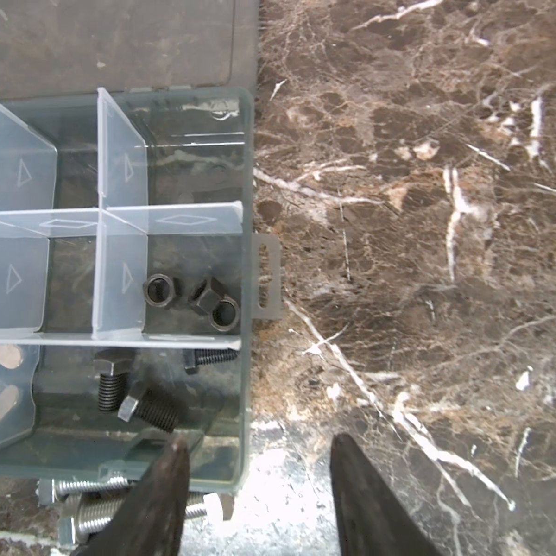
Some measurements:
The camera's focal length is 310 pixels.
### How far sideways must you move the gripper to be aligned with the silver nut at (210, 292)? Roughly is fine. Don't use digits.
left: three centimetres

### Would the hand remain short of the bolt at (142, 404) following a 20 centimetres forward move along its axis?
nope

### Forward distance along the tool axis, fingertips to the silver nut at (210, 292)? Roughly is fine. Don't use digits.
eleven centimetres

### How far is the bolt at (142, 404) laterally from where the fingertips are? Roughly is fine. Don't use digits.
left: seven centimetres

